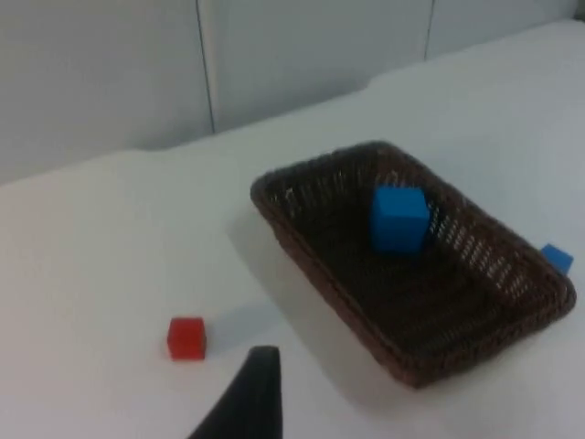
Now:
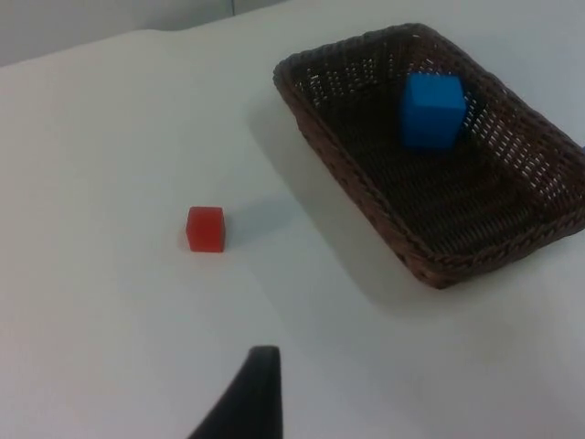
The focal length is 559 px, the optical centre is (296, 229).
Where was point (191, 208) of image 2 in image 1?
[172, 320]
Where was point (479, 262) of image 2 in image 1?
[451, 363]
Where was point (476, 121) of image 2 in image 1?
[440, 226]
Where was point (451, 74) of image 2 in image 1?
[414, 185]
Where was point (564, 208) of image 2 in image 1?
[528, 307]
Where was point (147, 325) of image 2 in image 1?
out of view
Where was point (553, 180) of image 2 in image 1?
[516, 281]
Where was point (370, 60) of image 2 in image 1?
[340, 174]
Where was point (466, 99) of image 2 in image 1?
[430, 207]
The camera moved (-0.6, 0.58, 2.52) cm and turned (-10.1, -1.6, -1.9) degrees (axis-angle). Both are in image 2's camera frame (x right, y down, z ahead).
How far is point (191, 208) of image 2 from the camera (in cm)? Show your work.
Same point in image 1: (172, 320)
Lens distortion: small
With the camera's turn undone = (172, 320) rotated by (10.1, 1.6, 1.9) degrees = (188, 217)
Disparity in y = 217 - 208 = 9 px, too small to triangulate
Estimated depth ~ 48.4 cm
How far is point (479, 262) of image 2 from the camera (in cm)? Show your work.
Same point in image 1: (451, 363)
Lens distortion: small
With the camera's turn undone = (451, 363) rotated by (10.1, 1.6, 1.9) degrees = (461, 268)
Disparity in x = 461 - 479 = -18 px
Pixels from centre = 461 - 296 = 165 px
Depth = (focal length * move right - pixels from centre * move ahead) / disparity = (559 * (-0.6) - 165 * 2.52) / (-18) = (-335.4 - 415.8) / (-18) = -751.2 / (-18) = 41.7 cm
